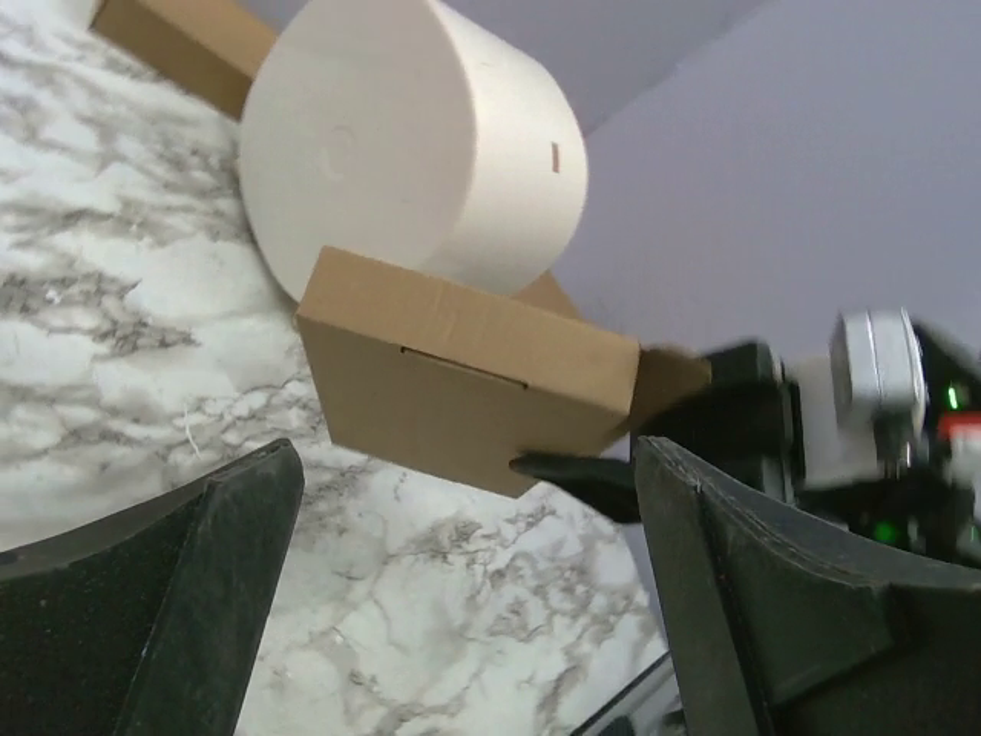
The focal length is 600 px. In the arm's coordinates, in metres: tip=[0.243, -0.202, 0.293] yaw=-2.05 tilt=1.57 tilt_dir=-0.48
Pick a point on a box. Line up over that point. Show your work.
Box: pixel (445, 379)
Going straight down, the gripper lands at: (55, 666)
Error right in the picture: about 0.036 m
Error up in the picture: about 0.073 m
Picture right, in the arm's axes = (cos(yaw), sin(yaw)) = (cos(-2.05), sin(-2.05)) = (-0.461, -0.887)
Picture up, in the arm's axes = (-sin(yaw), cos(yaw)) = (0.887, -0.461)
Move = error right * picture right + error up * picture up = 0.036 * (-0.461, -0.887) + 0.073 * (0.887, -0.461) = (0.048, -0.066) m
Goal = tip + move = (0.243, -0.202) + (0.048, -0.066) = (0.291, -0.268) m
Distance to move = sqrt(0.048^2 + (-0.066)^2) = 0.082 m
Lined up before the move (within 0.02 m)? 0.082 >= 0.02, so no
